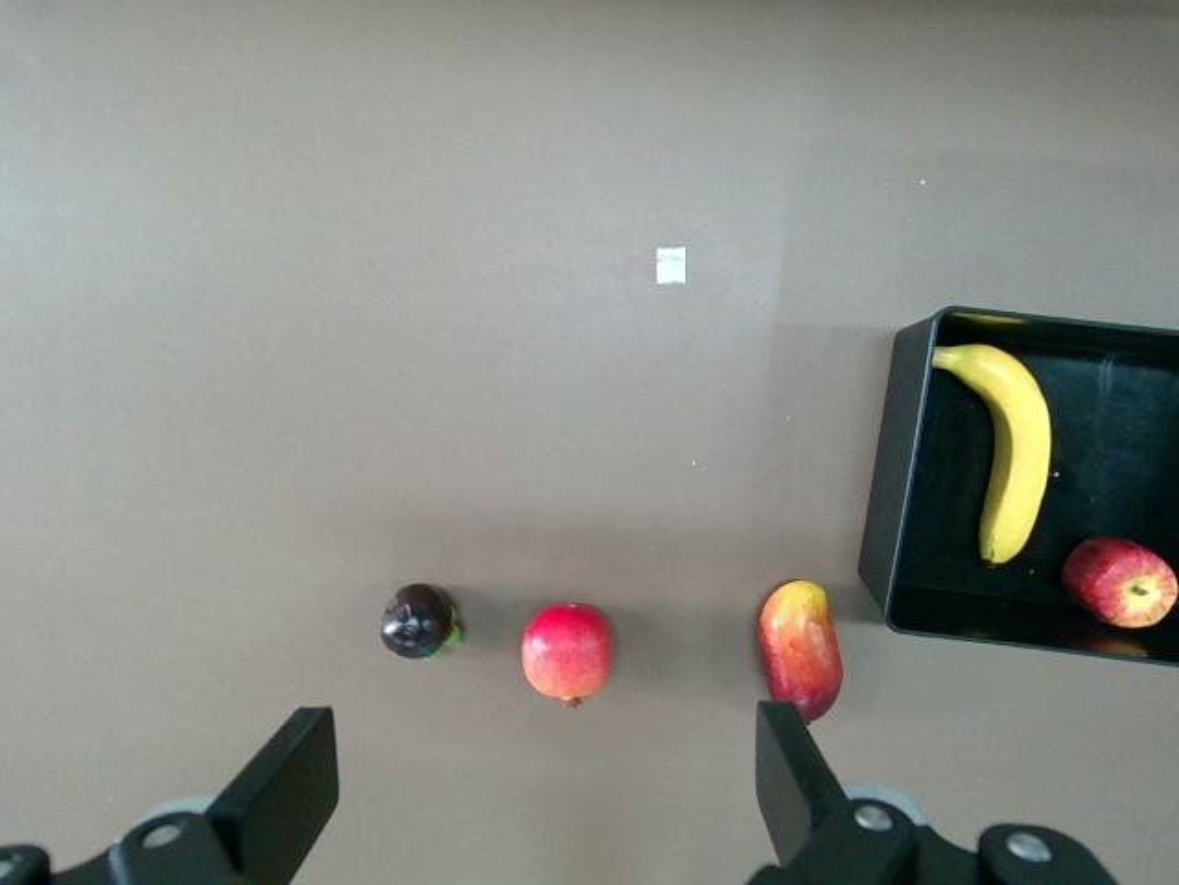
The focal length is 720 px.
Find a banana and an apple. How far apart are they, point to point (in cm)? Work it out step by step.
Banana: at (1008, 443), depth ≈ 57.3 cm
Apple: at (1119, 585), depth ≈ 56.7 cm
Difference across the image ≈ 14.2 cm
Depth difference = 57.3 - 56.7 = 0.6 cm
Total distance = √(difference across the image² + depth difference²) = √(14.2² + 0.6²) = 14.2 cm
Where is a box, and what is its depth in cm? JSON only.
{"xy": [888, 483], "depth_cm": 56.6}
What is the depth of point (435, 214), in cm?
60.6
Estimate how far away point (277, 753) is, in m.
0.128
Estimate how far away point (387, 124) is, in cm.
60.0
